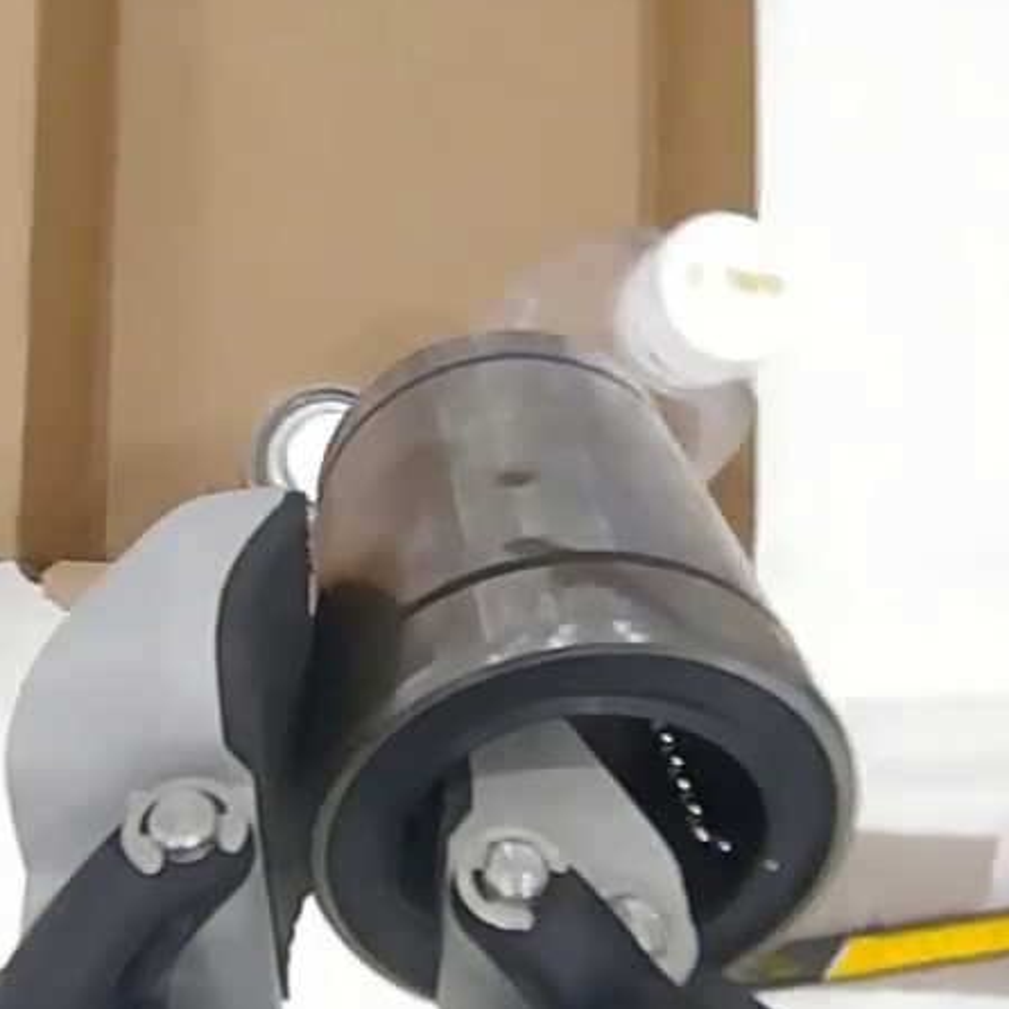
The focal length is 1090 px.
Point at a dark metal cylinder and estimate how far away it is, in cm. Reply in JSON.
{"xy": [523, 550], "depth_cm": 11.3}
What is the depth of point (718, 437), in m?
0.234
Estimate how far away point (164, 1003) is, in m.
0.087
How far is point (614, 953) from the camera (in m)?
0.085
